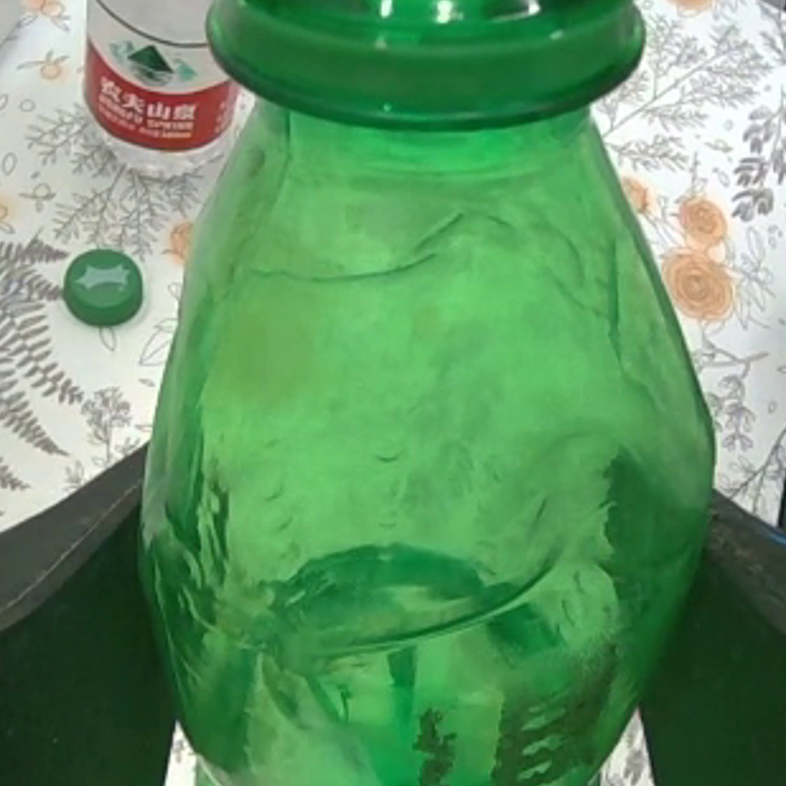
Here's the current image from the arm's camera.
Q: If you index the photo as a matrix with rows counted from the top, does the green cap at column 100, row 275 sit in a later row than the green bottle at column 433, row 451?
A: No
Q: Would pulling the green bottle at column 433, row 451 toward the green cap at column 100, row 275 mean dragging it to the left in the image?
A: Yes
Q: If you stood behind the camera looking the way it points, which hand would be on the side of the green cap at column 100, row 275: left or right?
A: Left
